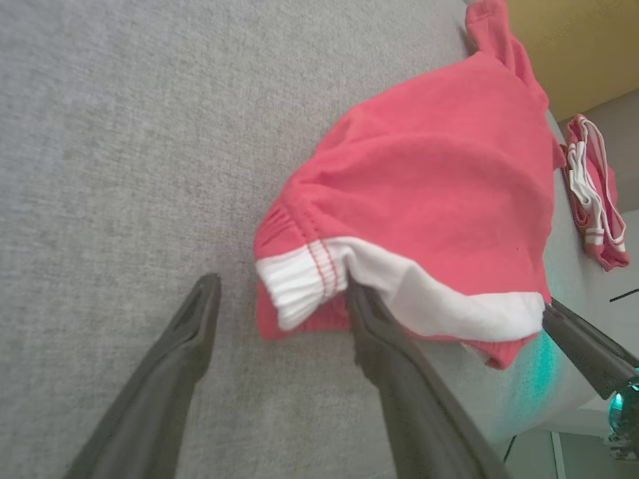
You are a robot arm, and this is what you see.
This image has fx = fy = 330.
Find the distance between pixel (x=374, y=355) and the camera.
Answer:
Depth: 8.1 cm.
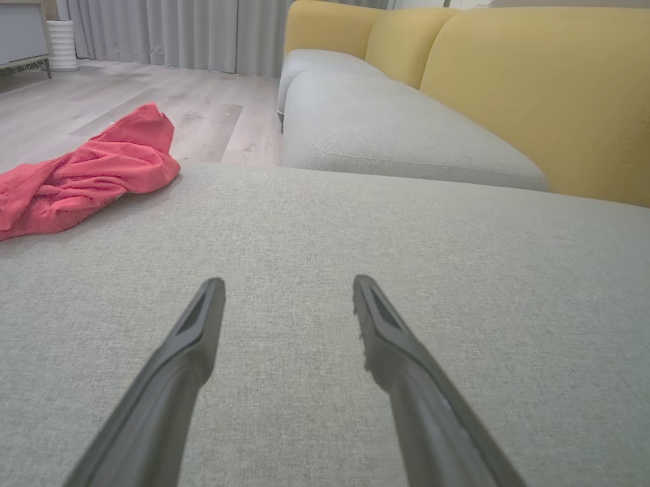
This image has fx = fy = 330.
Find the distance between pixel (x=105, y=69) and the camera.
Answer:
Depth: 283.5 cm.
